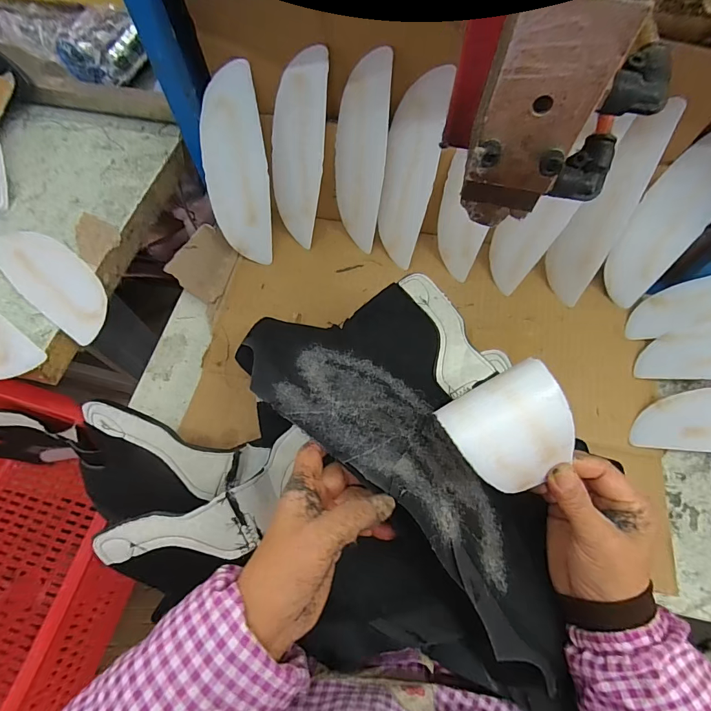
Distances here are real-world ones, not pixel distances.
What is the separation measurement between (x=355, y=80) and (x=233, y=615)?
49.9 centimetres

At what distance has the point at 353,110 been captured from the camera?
1.485ft

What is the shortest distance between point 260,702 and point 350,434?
16.9 centimetres

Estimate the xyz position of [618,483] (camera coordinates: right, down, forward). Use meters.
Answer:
(0.182, 0.089, 0.274)

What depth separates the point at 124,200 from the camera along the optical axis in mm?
528

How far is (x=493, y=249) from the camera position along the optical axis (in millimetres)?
511

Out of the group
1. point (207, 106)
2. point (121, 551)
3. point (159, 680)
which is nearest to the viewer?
point (159, 680)

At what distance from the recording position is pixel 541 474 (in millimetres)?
266

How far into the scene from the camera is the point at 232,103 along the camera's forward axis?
44.1 centimetres

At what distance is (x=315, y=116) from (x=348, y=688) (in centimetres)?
53.0

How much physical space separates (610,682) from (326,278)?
1.517ft

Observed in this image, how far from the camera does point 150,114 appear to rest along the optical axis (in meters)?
0.605

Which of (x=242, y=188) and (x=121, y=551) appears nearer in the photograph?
(x=121, y=551)

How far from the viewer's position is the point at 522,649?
27.0 centimetres

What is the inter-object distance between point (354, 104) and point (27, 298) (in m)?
0.437

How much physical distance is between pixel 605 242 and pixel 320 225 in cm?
35.9

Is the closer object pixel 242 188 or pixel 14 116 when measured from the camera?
pixel 242 188

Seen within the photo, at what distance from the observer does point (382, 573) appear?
1.043 ft

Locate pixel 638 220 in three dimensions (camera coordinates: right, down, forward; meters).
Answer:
(0.335, -0.160, 0.467)

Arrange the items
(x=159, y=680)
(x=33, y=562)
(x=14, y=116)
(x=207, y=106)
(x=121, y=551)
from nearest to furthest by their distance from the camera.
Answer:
1. (x=159, y=680)
2. (x=121, y=551)
3. (x=207, y=106)
4. (x=14, y=116)
5. (x=33, y=562)

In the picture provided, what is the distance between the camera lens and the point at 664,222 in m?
0.459

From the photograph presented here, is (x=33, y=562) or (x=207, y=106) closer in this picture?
(x=207, y=106)

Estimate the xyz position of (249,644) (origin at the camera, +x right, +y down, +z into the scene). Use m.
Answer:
(-0.058, 0.158, 0.216)
